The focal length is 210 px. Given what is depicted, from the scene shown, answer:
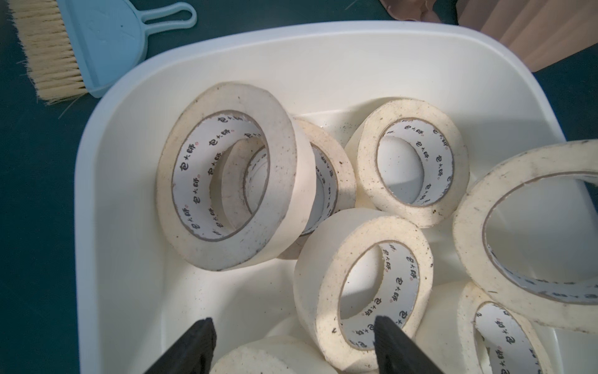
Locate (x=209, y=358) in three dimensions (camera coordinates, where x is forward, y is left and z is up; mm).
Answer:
(88, 37, -64)

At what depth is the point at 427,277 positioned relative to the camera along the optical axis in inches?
6.67

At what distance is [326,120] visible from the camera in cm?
21.3

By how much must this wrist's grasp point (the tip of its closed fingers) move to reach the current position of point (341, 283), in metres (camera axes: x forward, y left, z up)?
(0.039, -0.029, -0.003)

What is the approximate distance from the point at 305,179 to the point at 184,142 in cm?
8.9

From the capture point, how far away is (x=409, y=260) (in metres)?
0.17

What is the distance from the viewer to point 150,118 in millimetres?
130

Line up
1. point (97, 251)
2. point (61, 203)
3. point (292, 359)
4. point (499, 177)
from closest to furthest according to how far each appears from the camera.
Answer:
1. point (97, 251)
2. point (292, 359)
3. point (499, 177)
4. point (61, 203)

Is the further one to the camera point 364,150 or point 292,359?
point 364,150

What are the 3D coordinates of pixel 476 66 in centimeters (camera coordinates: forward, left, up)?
(16.9, -14.5, 9.7)

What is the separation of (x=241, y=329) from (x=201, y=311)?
3.7 centimetres

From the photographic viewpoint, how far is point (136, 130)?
4.93 inches

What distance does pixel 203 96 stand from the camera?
0.464 feet

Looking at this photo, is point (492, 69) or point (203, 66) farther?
point (492, 69)

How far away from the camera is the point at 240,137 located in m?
0.17

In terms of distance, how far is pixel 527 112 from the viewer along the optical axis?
16.4cm

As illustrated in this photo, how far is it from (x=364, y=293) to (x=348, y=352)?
71mm

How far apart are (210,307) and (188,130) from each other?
0.14 m

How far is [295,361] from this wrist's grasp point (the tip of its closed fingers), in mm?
56

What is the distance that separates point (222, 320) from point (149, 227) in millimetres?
98

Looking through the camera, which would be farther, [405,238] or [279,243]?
[405,238]

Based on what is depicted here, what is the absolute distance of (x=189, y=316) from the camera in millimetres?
179

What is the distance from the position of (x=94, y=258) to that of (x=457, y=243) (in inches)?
9.33

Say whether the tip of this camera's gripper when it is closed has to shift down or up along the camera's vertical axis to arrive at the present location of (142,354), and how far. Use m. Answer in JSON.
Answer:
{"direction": "down", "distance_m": 0.037}

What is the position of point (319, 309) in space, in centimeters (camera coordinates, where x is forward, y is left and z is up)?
(12.8, -1.4, -6.5)

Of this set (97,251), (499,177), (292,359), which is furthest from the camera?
(499,177)

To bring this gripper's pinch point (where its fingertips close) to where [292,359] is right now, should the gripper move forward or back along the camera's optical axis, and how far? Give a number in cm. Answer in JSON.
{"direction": "forward", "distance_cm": 3.3}
